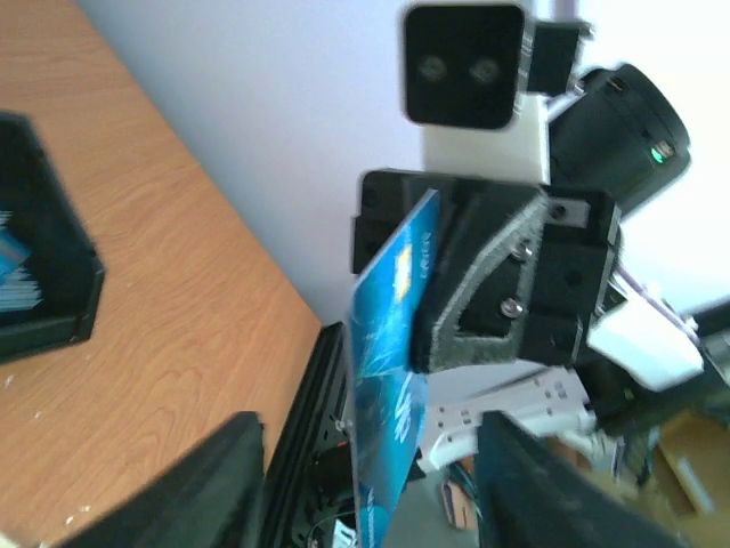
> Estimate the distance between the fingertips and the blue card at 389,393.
I estimate 0.01 metres.
